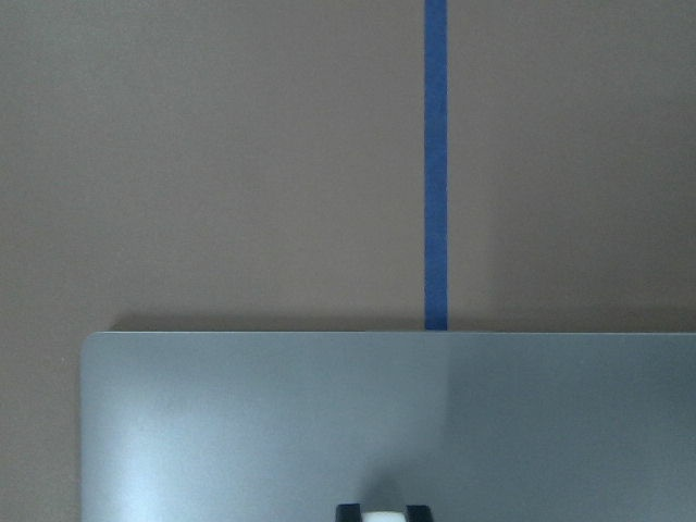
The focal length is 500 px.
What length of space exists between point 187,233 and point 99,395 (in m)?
0.083

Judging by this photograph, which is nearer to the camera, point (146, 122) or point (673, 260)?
point (673, 260)

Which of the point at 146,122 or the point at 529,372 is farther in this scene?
the point at 146,122

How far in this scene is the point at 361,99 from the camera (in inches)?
9.05

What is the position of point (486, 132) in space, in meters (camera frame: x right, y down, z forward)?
(0.062, -0.058, 0.225)

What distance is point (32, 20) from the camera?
244mm

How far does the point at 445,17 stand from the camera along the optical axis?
227mm

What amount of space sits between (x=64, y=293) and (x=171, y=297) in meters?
0.053

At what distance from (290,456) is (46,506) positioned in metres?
0.127

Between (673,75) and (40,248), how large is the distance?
300 millimetres

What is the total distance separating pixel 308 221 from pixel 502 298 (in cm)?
9.4

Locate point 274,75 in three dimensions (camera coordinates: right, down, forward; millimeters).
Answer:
(-34, -87, 233)

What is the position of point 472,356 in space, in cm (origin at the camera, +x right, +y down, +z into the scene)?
(5.3, 4.0, 21.5)

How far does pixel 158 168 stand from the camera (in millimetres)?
238

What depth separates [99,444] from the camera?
0.225 meters

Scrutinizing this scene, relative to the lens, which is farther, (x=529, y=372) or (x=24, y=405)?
(x=24, y=405)

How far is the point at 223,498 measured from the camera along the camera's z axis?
8.65 inches

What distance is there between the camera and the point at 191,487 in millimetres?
221

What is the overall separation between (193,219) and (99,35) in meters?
0.100

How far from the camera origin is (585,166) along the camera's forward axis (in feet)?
0.725

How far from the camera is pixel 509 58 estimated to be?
0.224 metres
